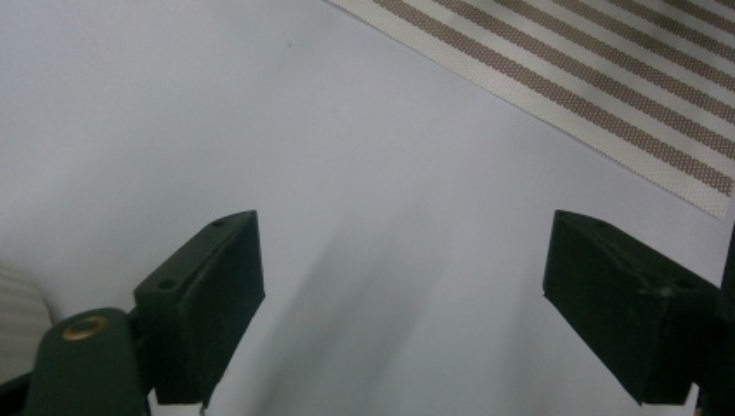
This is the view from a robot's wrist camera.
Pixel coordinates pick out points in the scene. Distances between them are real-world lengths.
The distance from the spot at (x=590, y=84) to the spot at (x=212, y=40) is 7.4 inches.
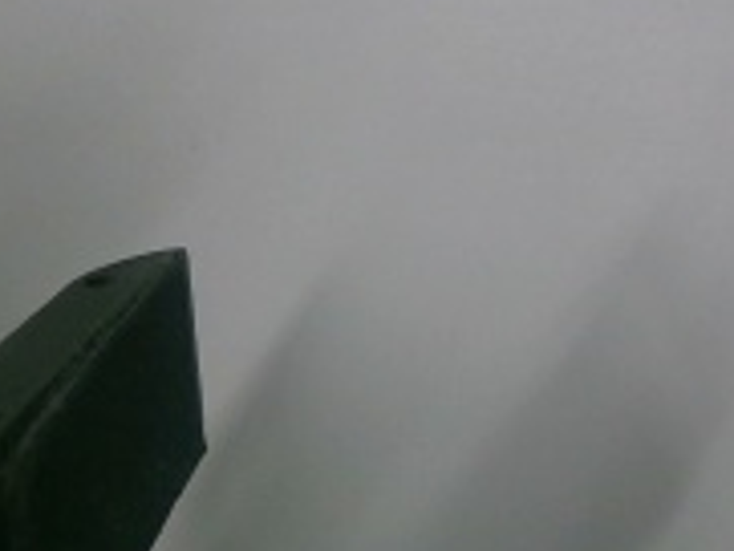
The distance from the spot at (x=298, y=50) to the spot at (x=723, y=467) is 3.5 inches.
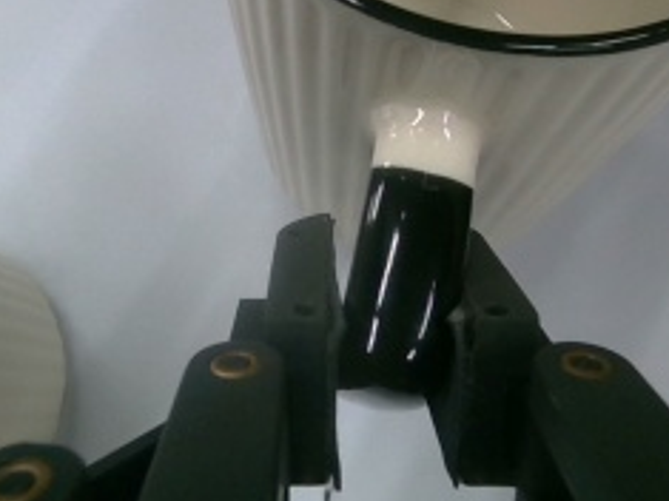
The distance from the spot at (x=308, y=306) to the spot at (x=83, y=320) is 4.8 inches.
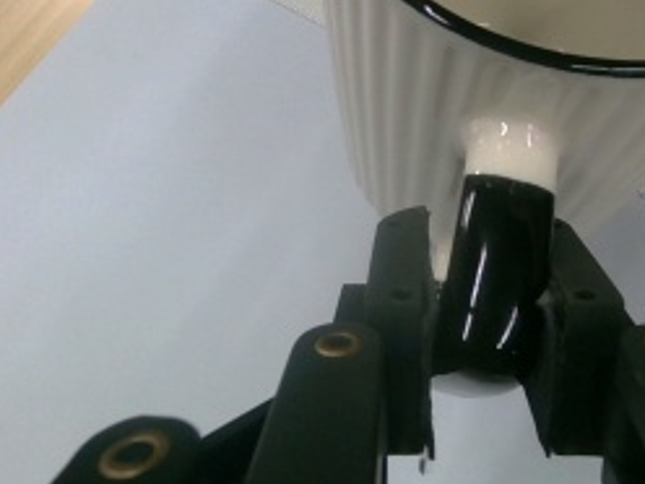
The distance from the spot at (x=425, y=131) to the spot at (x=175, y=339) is 6.7 inches.
